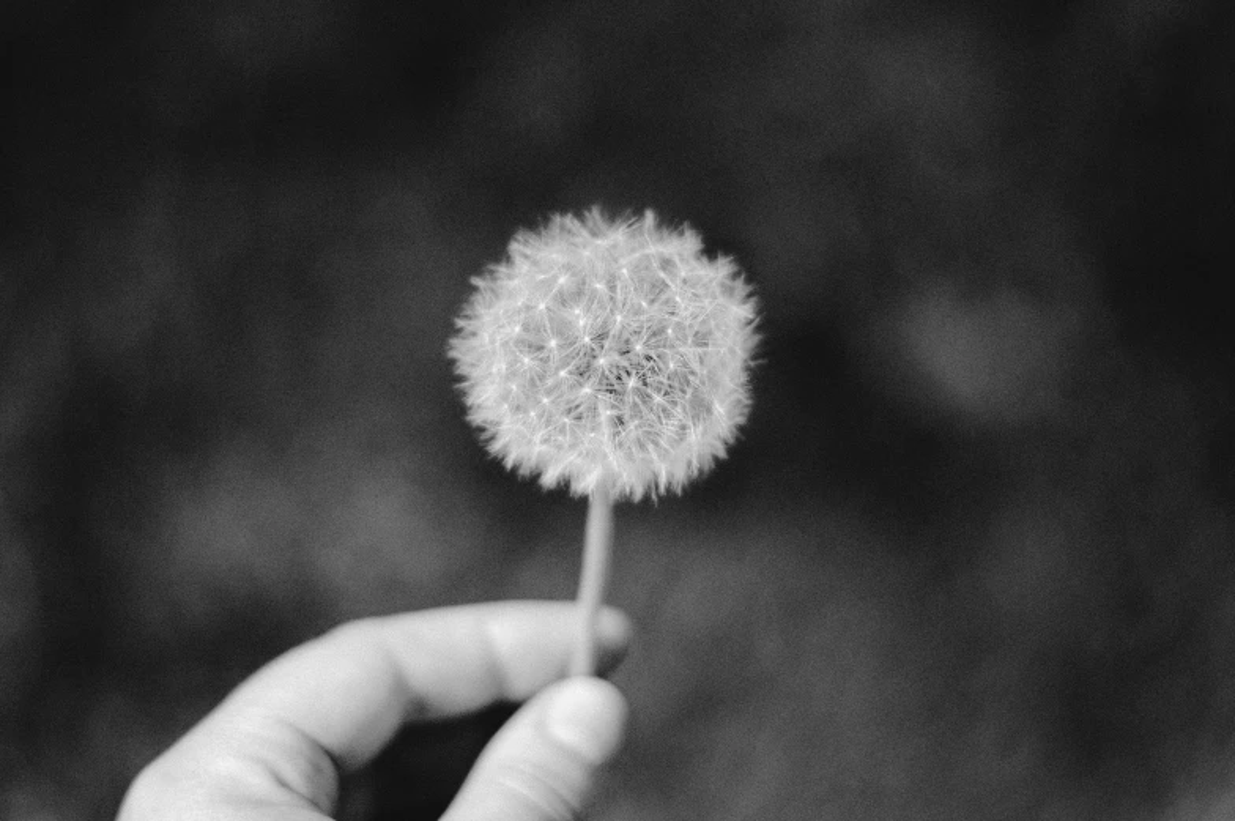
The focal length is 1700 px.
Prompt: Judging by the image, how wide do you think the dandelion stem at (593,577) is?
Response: That'd be about 0.5 centimetres.

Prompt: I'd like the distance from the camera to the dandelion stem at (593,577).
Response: Approximately 27.7 centimetres.

